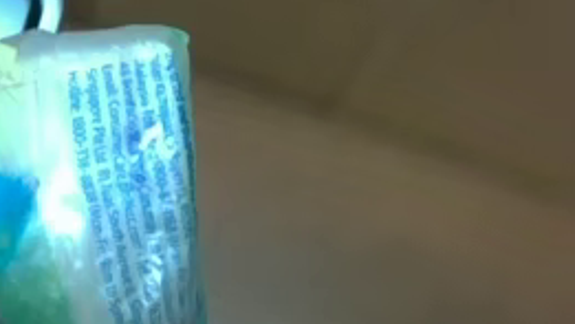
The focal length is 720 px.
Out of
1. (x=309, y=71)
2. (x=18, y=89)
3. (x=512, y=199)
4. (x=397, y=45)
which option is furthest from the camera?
(x=512, y=199)

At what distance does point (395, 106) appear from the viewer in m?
0.420

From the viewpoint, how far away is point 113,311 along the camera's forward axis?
0.265 feet

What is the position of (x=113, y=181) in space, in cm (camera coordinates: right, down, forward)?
(-2.0, 0.2, 8.2)

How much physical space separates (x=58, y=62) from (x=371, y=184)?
35.0 centimetres

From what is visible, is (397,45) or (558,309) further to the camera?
(558,309)

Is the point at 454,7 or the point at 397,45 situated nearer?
the point at 454,7

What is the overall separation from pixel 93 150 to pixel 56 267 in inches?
0.55

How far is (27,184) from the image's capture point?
0.073 metres

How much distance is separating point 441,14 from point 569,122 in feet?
0.320

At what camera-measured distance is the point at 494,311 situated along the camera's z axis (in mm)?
408

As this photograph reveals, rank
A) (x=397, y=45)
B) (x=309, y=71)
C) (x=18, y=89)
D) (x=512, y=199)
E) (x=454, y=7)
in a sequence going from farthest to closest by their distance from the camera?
(x=512, y=199)
(x=309, y=71)
(x=397, y=45)
(x=454, y=7)
(x=18, y=89)

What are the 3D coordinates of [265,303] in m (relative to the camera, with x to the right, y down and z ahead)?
(-0.012, 0.072, 0.368)

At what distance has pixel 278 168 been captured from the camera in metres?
0.405

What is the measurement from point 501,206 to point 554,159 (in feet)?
0.120

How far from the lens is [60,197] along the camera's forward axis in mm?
75

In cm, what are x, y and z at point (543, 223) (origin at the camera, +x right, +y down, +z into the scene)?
(13.9, 3.5, 44.2)

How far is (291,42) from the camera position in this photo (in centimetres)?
39.2

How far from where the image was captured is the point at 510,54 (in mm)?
373

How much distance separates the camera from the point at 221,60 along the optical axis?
0.415 meters

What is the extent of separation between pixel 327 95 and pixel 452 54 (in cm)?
7.4

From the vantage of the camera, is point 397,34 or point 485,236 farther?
point 485,236
